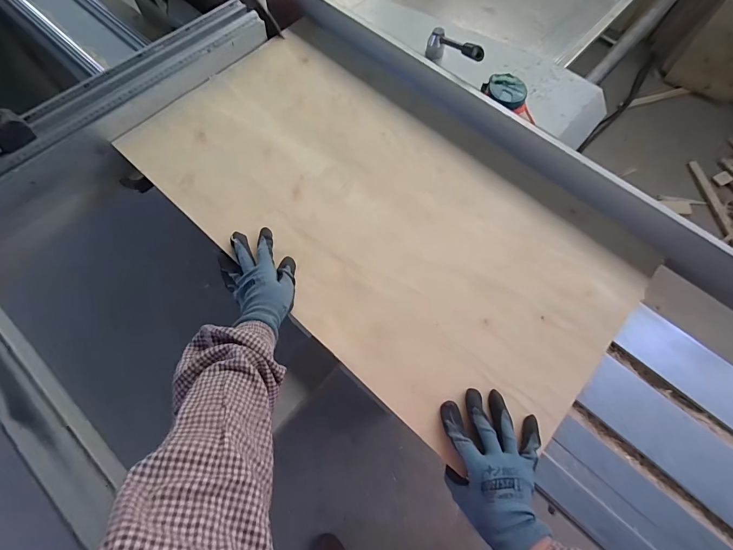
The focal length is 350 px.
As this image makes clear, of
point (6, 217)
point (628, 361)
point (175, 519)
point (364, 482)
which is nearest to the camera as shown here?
point (175, 519)

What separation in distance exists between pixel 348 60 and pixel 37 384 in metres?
0.70

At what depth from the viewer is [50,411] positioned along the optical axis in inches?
17.35

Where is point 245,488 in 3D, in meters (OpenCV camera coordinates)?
(-0.091, 0.161, 0.261)

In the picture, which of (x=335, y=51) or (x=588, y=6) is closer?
(x=335, y=51)

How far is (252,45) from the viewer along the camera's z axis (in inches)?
26.16

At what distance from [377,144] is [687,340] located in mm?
552

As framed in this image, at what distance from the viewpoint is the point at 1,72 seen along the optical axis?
3.695 ft

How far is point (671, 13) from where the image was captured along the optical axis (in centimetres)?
168.2

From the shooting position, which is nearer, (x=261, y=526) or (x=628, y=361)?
(x=261, y=526)

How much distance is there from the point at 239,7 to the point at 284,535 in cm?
132.3

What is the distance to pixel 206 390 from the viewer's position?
32.6cm

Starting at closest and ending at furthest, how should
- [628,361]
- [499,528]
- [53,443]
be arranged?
[499,528] < [53,443] < [628,361]

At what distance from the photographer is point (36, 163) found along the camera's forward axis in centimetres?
54.0

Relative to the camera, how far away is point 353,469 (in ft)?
3.70

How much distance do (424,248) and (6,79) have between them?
1.53m

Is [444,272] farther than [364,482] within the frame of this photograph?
No

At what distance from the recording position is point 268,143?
59.5 centimetres

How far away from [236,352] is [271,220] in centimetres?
24.7

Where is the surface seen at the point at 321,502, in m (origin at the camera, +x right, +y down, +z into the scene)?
(-0.139, 0.711, 1.082)

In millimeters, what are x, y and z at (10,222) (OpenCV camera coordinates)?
(-611, -90, 595)

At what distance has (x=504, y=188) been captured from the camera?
0.56m

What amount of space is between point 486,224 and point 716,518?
1.515 ft
